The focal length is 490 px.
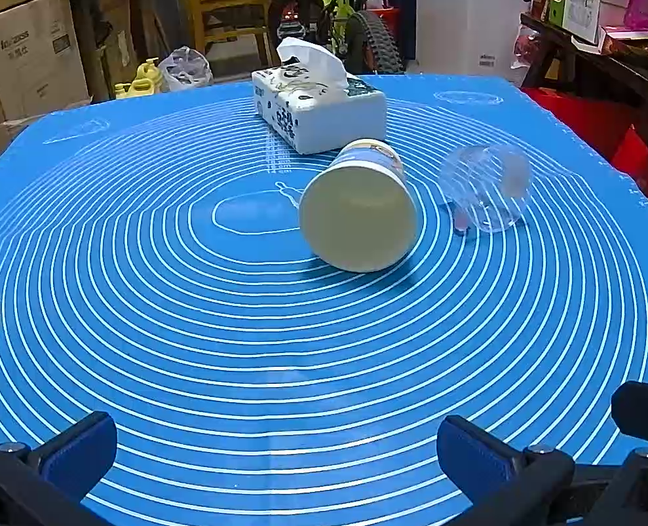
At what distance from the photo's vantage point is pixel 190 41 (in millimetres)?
1926

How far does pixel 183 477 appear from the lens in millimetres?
192

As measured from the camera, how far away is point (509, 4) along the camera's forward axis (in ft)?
4.23

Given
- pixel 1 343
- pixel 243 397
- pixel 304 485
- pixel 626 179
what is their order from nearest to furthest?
pixel 304 485, pixel 243 397, pixel 1 343, pixel 626 179

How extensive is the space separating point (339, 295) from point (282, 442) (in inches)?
4.03

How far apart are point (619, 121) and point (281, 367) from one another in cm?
113.0

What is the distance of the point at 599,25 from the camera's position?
2.801ft

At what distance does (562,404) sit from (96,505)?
22.5cm

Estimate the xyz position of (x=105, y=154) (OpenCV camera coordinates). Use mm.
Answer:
(-224, -117, 465)

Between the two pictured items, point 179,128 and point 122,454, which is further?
point 179,128

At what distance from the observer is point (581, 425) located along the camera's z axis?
0.678ft

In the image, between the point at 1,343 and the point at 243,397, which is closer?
the point at 243,397

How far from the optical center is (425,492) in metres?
0.19

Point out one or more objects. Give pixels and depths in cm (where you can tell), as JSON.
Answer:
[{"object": "tissue box", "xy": [319, 105], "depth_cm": 40.7}, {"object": "blue mat", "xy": [212, 363], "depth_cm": 24.5}, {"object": "clear plastic cup", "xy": [485, 188]}]

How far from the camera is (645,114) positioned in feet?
2.65

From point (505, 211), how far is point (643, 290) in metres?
0.12

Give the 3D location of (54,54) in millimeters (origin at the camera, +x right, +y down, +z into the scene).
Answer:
(-660, -543, 1017)

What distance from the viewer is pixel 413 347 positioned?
251mm
